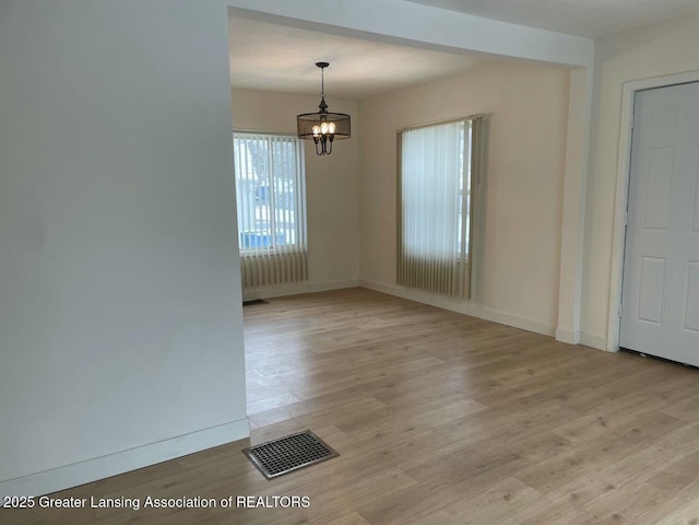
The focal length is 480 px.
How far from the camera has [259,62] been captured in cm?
475

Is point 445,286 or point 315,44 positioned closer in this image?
point 315,44

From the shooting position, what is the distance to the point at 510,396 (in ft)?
11.0

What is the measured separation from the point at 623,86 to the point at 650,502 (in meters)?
3.22

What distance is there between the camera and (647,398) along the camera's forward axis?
3.27 metres

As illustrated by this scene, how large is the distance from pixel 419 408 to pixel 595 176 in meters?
2.63

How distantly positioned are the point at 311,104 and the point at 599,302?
441cm

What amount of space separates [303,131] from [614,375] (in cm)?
354

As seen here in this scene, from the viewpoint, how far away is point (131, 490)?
2.35 m

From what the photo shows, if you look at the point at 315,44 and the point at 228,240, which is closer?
the point at 228,240

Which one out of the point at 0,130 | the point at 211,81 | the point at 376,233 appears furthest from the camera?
the point at 376,233

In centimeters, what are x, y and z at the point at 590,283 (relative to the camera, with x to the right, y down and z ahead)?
(218, 19, 436)

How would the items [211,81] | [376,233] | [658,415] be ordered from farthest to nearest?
[376,233], [658,415], [211,81]

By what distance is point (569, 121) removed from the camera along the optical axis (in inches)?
171

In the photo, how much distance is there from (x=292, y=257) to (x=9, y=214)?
4.64 metres

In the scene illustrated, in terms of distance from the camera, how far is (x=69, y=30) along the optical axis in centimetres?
221

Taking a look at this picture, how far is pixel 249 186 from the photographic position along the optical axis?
6234 mm

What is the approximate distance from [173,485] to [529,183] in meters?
4.10

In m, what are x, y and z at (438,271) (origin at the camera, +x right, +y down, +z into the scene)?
(1.08, 0.11, 5.85)

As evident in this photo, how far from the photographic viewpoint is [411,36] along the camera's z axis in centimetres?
318

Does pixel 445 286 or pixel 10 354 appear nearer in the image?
pixel 10 354

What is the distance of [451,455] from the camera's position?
2.61 m

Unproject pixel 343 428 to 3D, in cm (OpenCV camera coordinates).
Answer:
(-4, 101, 294)
